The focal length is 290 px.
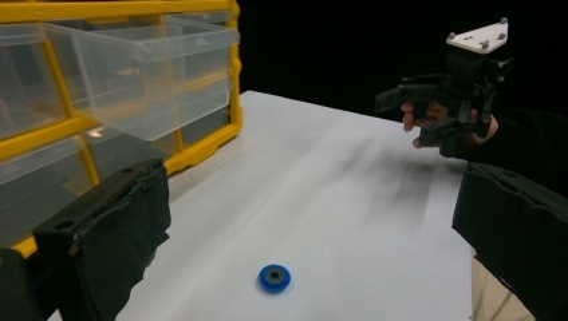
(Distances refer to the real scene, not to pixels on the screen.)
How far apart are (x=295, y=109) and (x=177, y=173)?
12.62 inches

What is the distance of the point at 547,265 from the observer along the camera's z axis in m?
0.066

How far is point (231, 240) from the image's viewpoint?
30.8 centimetres

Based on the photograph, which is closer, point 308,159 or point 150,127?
point 150,127

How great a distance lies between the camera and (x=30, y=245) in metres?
0.259

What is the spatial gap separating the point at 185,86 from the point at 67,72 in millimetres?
104

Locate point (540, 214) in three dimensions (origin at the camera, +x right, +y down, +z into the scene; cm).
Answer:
(6.0, 1.3, 6.7)

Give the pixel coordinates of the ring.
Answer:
(275, 277)

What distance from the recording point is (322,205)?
0.365 metres

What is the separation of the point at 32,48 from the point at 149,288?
0.218 m

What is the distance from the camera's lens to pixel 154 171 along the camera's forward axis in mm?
87

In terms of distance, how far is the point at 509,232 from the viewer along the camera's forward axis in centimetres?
7.4

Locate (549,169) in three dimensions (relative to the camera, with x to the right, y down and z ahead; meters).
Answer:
(0.351, 0.012, 0.379)

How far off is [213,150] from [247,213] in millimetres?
150

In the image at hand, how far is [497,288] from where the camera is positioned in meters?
0.275

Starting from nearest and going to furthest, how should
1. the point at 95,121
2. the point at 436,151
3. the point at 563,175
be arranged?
the point at 95,121 → the point at 563,175 → the point at 436,151

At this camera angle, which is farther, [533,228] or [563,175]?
[563,175]

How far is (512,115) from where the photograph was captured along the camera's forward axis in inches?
15.76
